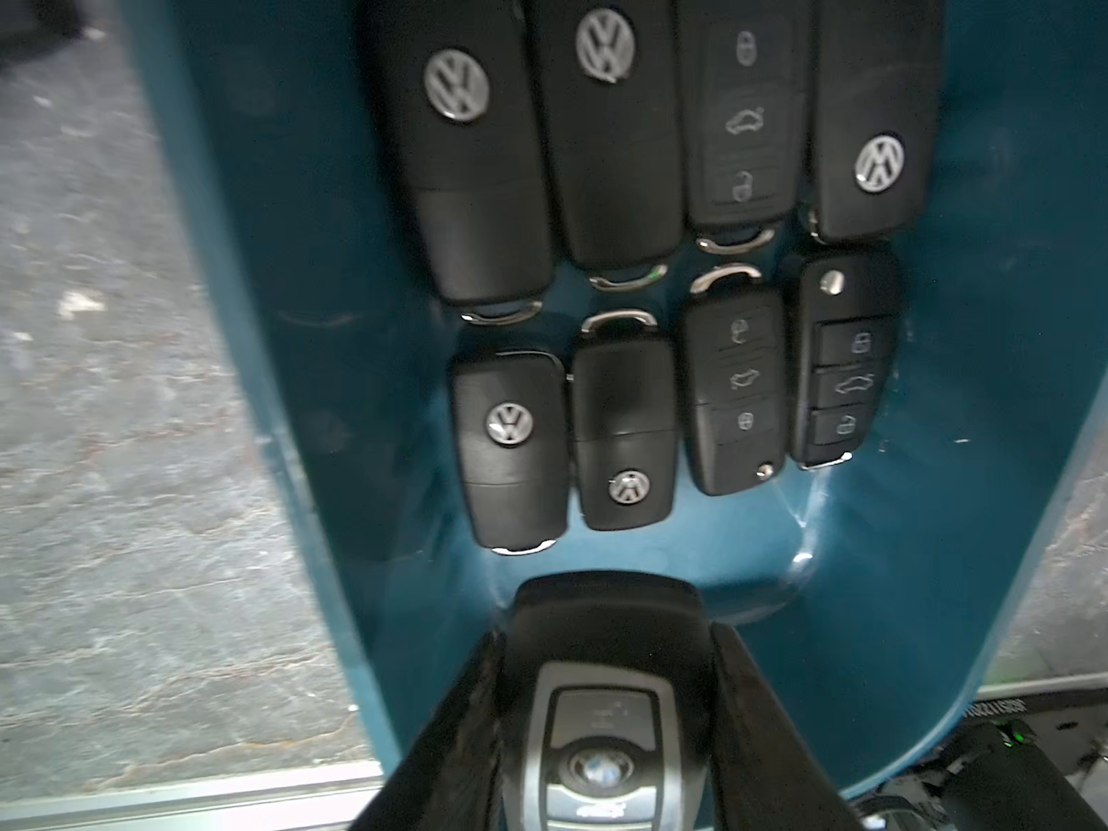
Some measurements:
> What's the physical length of the black flip key fob at pixel <623, 370> in cm? Tell me briefly.
Probably 6.6 centimeters.
> The car key at pixel <507, 388> width in cm? Tell me briefly.
Probably around 3.1 centimeters.
> What does the black flip key fob at pixel <623, 370> measure across in cm? Tell me briefly.
It measures about 3.1 centimeters.
> what is distance of the car key at pixel <507, 388> to the camera
Measure in cm. Tell me briefly.
It's roughly 12.5 centimeters from the lens.
